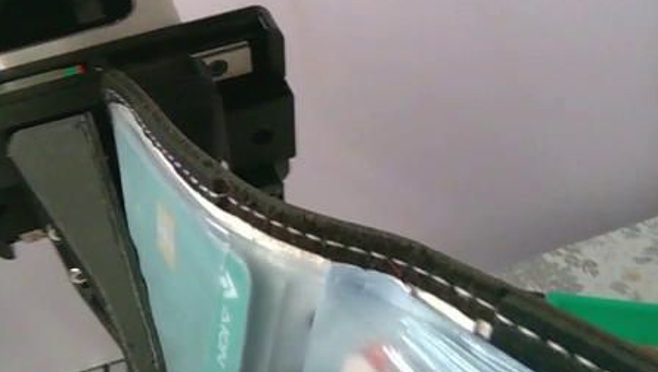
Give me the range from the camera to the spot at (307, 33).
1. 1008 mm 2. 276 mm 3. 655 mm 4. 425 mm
3. 655 mm
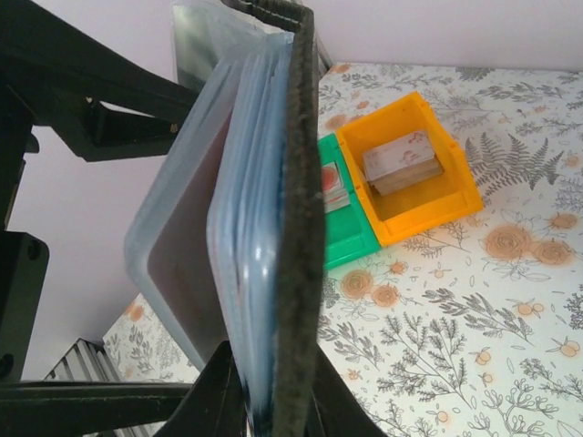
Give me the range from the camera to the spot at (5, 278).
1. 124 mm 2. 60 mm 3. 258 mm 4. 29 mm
1. 124 mm
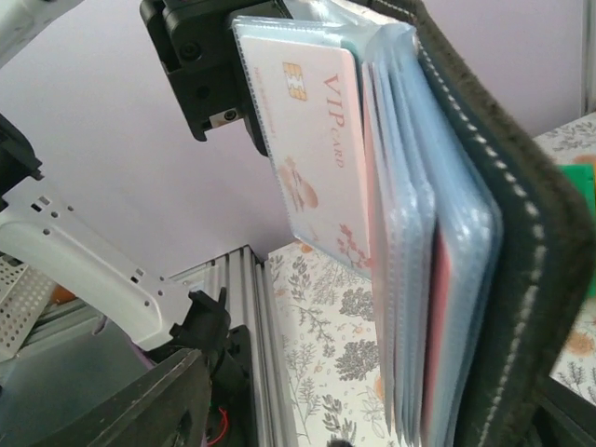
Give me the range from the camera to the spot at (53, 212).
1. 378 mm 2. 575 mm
1. 378 mm
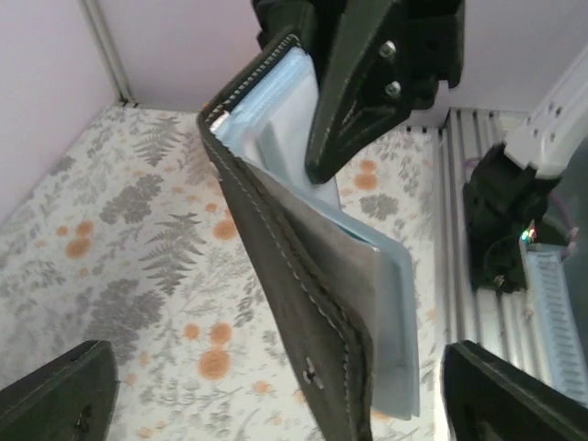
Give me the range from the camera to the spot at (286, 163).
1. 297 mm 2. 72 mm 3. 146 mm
3. 146 mm
